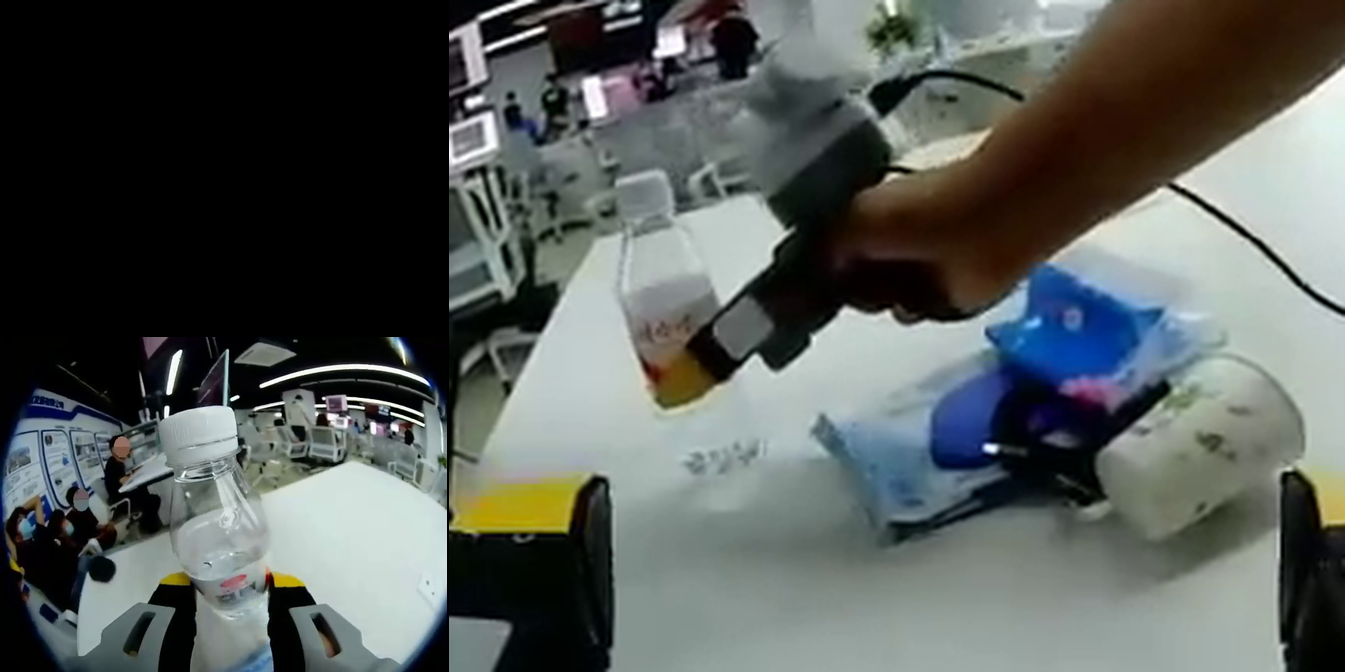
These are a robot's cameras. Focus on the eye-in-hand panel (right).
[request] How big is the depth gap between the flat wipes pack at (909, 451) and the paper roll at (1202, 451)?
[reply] 12.6 cm
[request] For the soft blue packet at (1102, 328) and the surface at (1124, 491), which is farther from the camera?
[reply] the soft blue packet at (1102, 328)
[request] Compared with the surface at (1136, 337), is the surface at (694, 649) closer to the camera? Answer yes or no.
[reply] yes
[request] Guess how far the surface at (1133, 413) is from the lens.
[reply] 33.3 cm
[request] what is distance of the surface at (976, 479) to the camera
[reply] 35.3 cm
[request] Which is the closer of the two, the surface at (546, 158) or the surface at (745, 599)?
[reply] the surface at (745, 599)
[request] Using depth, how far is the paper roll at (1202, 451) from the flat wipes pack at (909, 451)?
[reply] 17.7 cm
